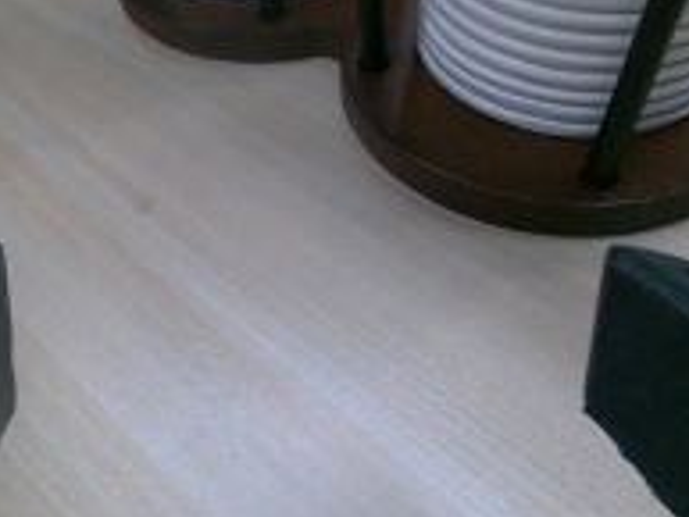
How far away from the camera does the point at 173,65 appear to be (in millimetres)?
226

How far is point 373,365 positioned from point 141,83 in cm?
11.4

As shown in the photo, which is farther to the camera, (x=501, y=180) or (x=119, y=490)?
(x=501, y=180)

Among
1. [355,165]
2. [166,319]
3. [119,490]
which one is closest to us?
[119,490]

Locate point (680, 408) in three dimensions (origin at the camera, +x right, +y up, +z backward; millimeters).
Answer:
(33, -15, -85)

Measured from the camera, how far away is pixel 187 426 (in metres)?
0.154

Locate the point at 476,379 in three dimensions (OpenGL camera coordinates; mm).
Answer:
(25, -24, -161)

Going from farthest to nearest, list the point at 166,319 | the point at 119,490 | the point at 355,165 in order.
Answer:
the point at 355,165, the point at 166,319, the point at 119,490

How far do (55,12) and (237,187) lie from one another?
107 mm

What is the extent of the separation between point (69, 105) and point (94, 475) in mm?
115

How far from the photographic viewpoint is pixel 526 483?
0.485 feet

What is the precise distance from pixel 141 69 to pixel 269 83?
4.0 cm

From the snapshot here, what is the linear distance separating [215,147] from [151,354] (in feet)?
0.211

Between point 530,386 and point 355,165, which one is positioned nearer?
point 530,386

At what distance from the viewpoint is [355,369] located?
16.2 cm

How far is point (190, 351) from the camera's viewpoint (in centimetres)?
16.5

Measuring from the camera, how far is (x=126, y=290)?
17.5cm

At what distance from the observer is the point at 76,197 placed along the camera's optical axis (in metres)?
0.193

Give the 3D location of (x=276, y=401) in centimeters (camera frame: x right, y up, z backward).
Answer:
(-1.4, -2.9, -15.7)

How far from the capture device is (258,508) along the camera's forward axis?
14.4cm

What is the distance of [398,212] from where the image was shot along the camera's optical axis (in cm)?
18.9

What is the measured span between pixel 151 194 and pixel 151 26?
66 millimetres
